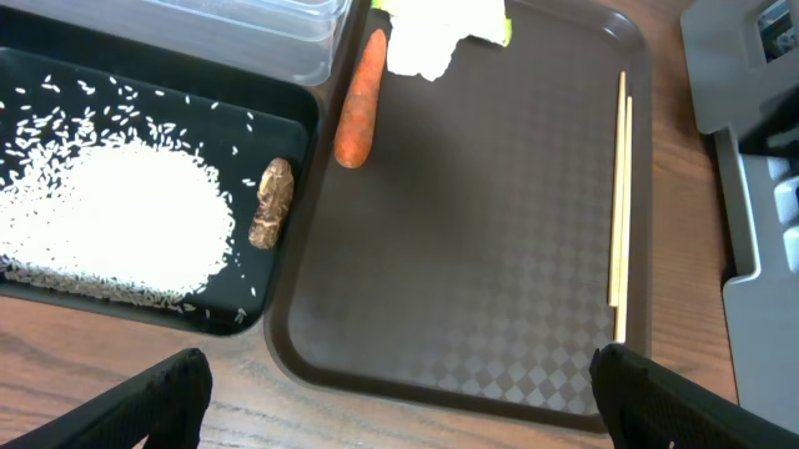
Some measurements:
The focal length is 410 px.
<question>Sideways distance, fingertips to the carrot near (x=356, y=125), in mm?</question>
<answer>Roughly 38 millimetres to the left.</answer>
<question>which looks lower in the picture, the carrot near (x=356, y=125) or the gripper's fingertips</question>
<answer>In the picture, the gripper's fingertips appear lower than the carrot near (x=356, y=125).</answer>
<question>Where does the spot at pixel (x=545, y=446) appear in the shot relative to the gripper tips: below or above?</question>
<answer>In the shot, the spot at pixel (x=545, y=446) is below the gripper tips.</answer>
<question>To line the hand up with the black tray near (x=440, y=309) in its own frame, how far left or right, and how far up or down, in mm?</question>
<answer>The gripper should go 30 millimetres to the right and 127 millimetres down.</answer>
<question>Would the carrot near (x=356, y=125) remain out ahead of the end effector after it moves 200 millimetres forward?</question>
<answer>Yes</answer>
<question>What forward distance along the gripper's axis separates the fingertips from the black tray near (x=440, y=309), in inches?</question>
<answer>7.3 inches.</answer>
